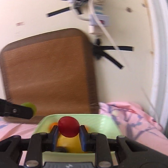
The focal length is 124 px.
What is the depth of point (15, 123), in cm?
40.7
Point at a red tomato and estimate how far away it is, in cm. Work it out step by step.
Pixel: (68, 126)
Edge pixels: (67, 137), (69, 116)
Size in the image = √((69 - 67)² + (137 - 116)²) = 21 px
Real size ≈ 2.6 cm
Distance = focal length · real size / size in the image = 124 · 2.6 / 21 = 15.4 cm
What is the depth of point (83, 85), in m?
0.439
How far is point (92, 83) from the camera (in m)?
0.434
